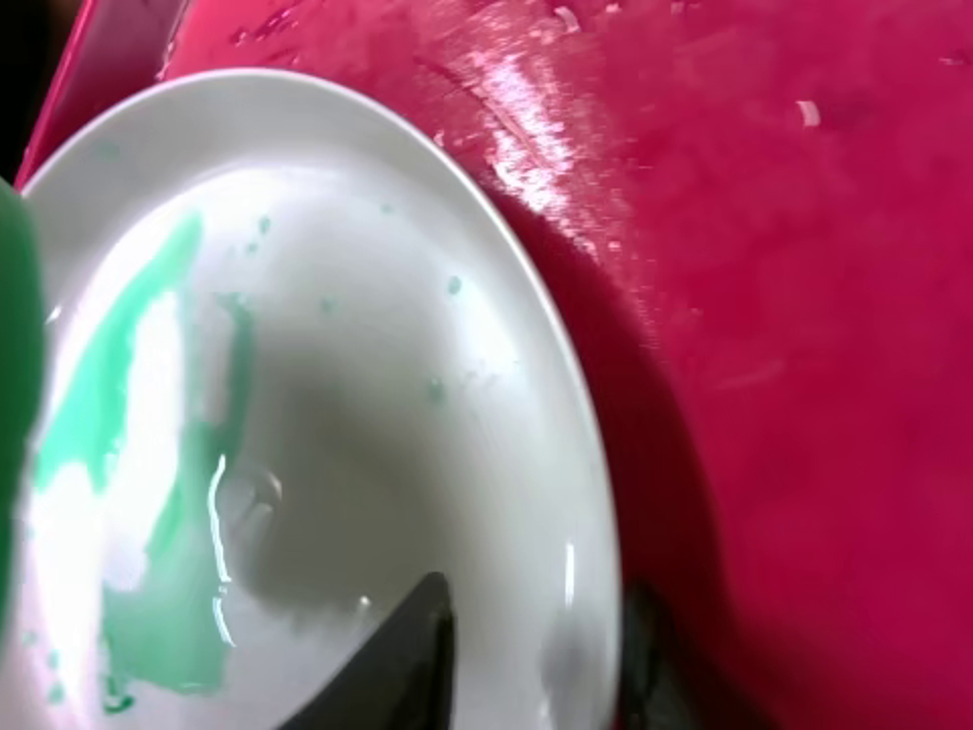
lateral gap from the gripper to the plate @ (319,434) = Left: 4.3 centimeters.
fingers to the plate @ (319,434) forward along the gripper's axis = 4.0 centimeters.
